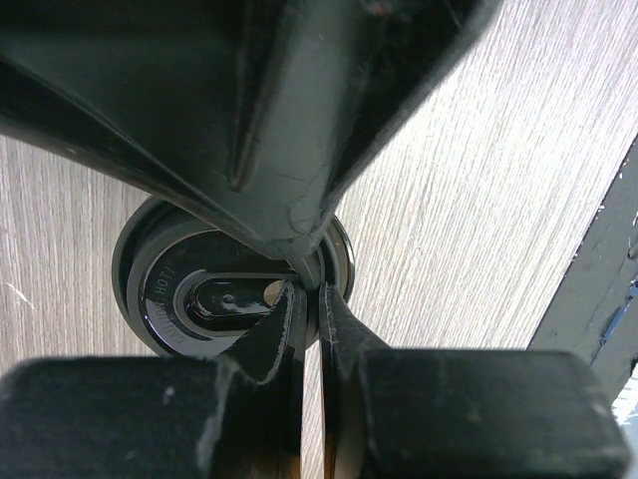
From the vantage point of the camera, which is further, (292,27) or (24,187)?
(24,187)

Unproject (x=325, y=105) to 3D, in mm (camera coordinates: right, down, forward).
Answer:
(1, -24, 68)

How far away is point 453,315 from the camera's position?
0.30 m

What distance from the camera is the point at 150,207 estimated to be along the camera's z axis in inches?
5.47

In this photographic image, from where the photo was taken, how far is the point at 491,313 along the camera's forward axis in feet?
0.98

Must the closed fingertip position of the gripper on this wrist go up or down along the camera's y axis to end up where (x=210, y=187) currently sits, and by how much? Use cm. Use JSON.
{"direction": "up", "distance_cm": 2.9}

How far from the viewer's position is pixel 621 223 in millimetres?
277

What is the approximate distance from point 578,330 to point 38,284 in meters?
0.40

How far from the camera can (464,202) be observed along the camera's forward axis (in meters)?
0.26

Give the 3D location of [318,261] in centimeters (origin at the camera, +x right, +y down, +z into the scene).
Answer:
(-0.1, 0.7, 14.4)

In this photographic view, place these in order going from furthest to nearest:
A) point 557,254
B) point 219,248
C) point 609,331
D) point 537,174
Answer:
1. point 609,331
2. point 557,254
3. point 537,174
4. point 219,248

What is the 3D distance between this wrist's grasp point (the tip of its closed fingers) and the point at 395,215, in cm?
12.8

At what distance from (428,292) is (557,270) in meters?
0.10

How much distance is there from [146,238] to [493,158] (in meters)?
0.21

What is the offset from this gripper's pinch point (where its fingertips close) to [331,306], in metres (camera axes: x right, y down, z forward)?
(0.007, 0.000, -0.037)

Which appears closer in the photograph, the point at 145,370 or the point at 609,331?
the point at 145,370

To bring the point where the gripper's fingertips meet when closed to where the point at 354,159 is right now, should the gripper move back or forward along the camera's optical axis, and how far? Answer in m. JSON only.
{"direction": "back", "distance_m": 0.072}

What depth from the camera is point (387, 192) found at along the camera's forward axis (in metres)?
0.25

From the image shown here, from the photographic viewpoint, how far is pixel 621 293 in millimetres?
301

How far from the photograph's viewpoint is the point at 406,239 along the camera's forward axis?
0.27 meters

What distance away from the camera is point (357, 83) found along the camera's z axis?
0.07m

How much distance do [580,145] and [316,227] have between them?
0.779 feet

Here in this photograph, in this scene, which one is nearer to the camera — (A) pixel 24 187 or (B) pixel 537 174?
(A) pixel 24 187

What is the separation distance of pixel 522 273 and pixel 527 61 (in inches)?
5.70

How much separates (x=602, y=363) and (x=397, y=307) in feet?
0.63

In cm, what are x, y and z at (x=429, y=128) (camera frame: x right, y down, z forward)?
(6.7, -6.9, 23.9)

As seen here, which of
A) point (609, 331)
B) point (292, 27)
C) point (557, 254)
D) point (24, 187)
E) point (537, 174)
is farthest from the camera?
point (609, 331)
